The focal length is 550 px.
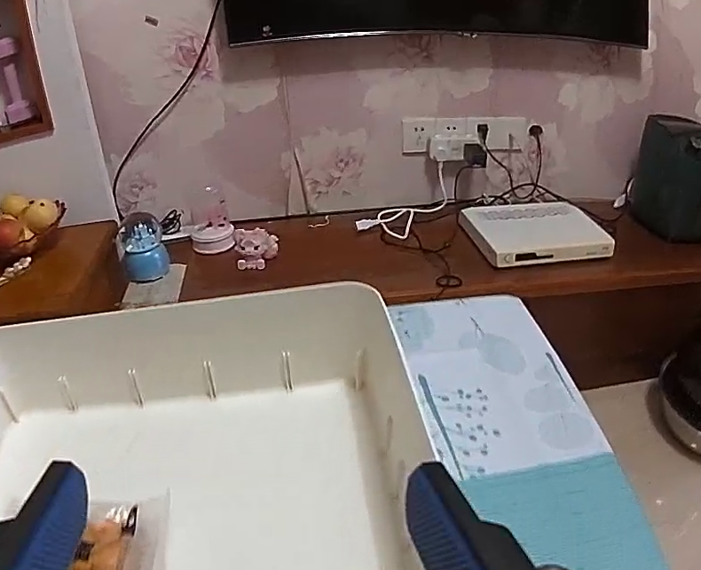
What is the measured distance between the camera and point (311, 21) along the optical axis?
1.098m

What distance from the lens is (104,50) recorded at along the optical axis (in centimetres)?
110.1

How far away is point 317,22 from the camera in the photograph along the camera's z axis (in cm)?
110.2

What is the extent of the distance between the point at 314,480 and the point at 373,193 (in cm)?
111.6

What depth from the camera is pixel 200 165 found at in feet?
4.229

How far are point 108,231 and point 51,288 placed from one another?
9.84 inches

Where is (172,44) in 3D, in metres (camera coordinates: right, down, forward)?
(-0.388, -0.567, 1.128)

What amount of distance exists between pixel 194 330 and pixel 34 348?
5.11 inches

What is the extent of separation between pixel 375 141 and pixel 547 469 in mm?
1093

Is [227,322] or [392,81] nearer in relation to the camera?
[227,322]

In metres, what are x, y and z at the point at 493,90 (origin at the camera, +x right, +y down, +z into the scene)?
(0.379, -0.492, 1.293)

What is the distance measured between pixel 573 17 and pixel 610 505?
1.223 metres

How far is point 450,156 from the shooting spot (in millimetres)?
1349

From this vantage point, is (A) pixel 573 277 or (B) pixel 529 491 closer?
(B) pixel 529 491

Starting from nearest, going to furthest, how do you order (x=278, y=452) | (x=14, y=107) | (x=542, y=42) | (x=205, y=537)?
(x=205, y=537), (x=278, y=452), (x=14, y=107), (x=542, y=42)

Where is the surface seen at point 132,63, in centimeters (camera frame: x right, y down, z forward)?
(-48.9, -53.4, 113.2)

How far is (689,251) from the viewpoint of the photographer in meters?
1.244

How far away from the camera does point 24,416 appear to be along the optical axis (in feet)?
1.239

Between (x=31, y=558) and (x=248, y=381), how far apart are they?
334mm

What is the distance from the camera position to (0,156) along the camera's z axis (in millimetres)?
1079

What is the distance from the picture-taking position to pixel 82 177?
3.795ft

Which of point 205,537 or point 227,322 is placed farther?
point 227,322

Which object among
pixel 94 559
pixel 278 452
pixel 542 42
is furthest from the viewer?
pixel 542 42
